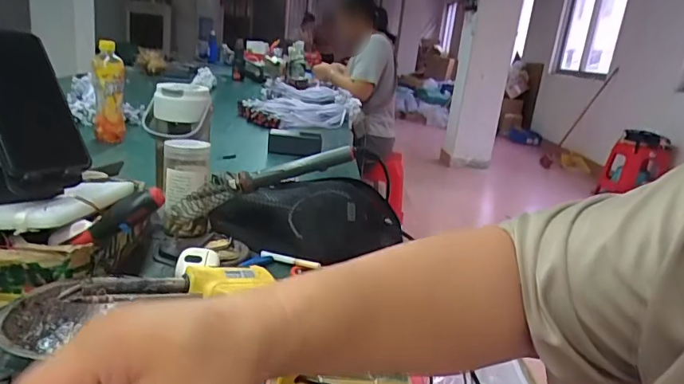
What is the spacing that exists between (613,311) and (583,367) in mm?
56

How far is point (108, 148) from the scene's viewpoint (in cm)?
108.3

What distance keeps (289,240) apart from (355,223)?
0.289ft

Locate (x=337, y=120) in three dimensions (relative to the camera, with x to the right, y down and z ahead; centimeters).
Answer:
(-1.4, -23.4, 157.4)

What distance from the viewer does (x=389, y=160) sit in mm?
2250

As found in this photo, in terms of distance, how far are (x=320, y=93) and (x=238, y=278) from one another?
1596 mm

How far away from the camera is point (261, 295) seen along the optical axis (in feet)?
0.80

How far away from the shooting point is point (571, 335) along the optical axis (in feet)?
0.99

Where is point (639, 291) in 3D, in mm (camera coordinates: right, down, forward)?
(161, 54, 260)

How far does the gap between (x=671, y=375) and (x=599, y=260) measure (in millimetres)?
67

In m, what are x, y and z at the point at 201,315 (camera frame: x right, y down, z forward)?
(-0.064, 0.056, 0.219)

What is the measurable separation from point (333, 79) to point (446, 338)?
2.11 m

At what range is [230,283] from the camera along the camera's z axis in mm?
449

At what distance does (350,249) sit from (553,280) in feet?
1.12

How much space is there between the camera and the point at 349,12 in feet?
7.92

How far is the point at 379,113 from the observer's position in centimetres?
207.2

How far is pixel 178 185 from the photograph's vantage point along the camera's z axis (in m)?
0.60

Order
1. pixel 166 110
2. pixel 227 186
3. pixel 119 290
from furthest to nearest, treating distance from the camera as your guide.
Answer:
pixel 166 110 → pixel 227 186 → pixel 119 290

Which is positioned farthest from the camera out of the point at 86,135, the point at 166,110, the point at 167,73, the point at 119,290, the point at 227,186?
the point at 167,73

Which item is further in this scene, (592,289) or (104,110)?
(104,110)

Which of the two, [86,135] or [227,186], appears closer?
[227,186]

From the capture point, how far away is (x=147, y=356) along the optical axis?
7.77 inches
